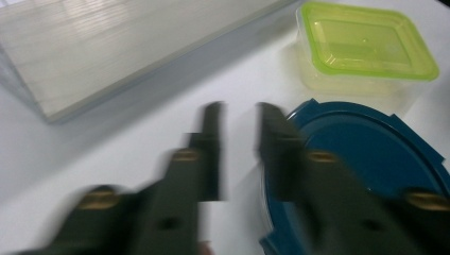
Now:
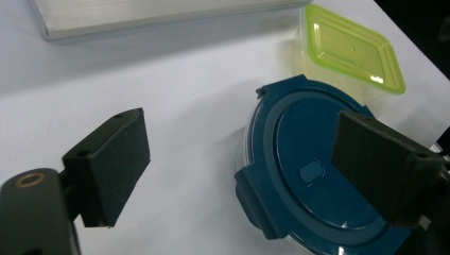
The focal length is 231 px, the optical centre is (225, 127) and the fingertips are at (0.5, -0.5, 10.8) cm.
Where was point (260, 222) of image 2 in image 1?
out of view
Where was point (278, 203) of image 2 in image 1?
out of view
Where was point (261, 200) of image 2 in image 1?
out of view
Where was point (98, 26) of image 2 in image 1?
[92, 95]
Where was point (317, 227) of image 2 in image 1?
out of view
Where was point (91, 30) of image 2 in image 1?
[87, 101]
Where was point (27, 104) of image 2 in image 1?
[42, 196]
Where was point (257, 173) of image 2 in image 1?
[283, 241]
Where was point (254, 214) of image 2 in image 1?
out of view
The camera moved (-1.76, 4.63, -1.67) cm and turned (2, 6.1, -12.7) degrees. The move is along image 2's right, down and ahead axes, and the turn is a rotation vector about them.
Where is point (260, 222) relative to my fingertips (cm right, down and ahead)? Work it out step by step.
In image 1: out of view, so can't triangulate
Estimated depth ≈ 15.3 cm
Right of the camera = (x − centre x) × depth / focal length = (260 − 225) × 15.3 / 231 = 2.3 cm
Down from the camera = (y − centre y) × depth / focal length = (222 − 127) × 15.3 / 231 = 6.3 cm
From the fingertips = (right, down, depth) − fingertips = (2.3, 6.3, 15.3) − (0.5, -0.5, 10.8) = (1.8, 6.8, 4.5) cm
Would closing now pinch that exact spot? no
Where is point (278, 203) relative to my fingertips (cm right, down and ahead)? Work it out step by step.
In image 1: out of view, so can't triangulate
Estimated depth ≈ 15.1 cm
Right of the camera = (x − centre x) × depth / focal length = (278 − 225) × 15.1 / 231 = 3.5 cm
Down from the camera = (y − centre y) × depth / focal length = (203 − 127) × 15.1 / 231 = 5.0 cm
From the fingertips = (right, down, depth) − fingertips = (3.5, 5.0, 15.1) − (0.5, -0.5, 10.8) = (3.0, 5.5, 4.3) cm
Would closing now pinch that exact spot? no
